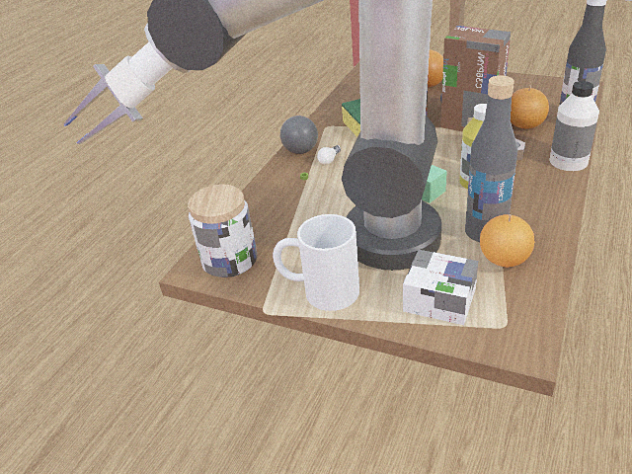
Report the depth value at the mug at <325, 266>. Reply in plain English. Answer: Estimated at 73 cm.
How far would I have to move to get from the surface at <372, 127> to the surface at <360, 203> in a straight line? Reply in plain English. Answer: It's about 10 cm.
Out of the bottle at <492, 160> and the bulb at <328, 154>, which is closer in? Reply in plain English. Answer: Looks like the bottle.
